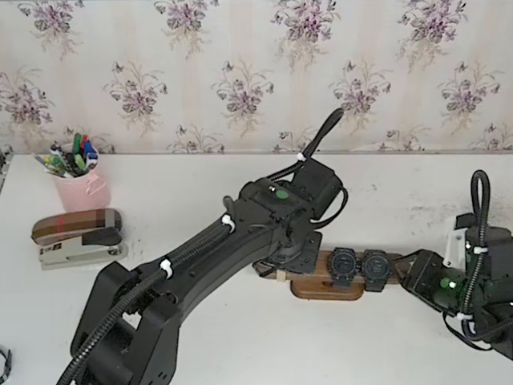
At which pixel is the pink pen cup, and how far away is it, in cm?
(87, 192), 104.9 cm
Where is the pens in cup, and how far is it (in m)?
(75, 161), 1.034 m
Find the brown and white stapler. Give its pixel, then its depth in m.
(82, 237), 1.022 m
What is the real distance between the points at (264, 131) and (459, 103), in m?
0.40
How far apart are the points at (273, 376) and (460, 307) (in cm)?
30.7
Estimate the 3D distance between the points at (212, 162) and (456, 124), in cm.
51.8
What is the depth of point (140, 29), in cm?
105.5
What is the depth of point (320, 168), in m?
0.76
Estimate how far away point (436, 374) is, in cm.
91.1
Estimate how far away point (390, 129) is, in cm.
122.6
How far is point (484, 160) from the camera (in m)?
1.23
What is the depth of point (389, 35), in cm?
107.0
